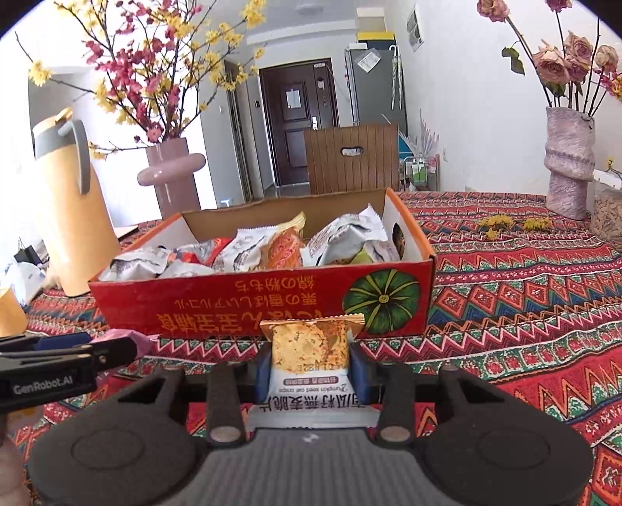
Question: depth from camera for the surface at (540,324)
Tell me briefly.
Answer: Looking through the camera, the surface at (540,324) is about 20.0cm away.

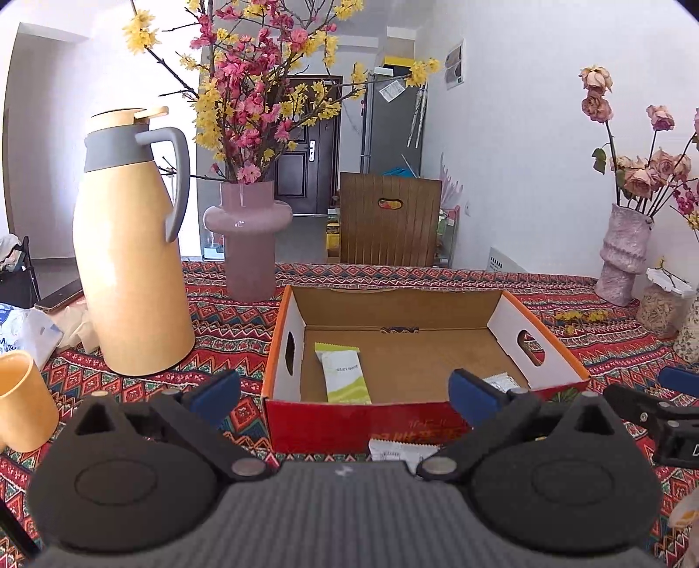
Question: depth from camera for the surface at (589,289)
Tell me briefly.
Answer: Looking through the camera, the surface at (589,289) is about 67.1cm away.

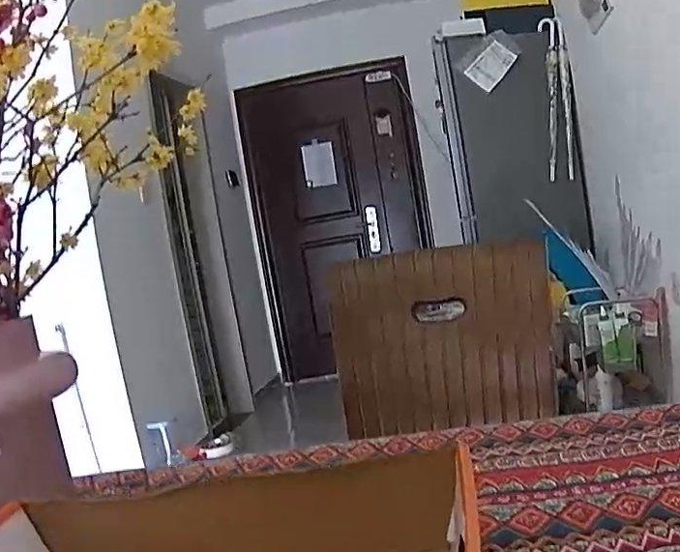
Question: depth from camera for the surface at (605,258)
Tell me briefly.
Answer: Looking through the camera, the surface at (605,258) is about 271.5cm away.

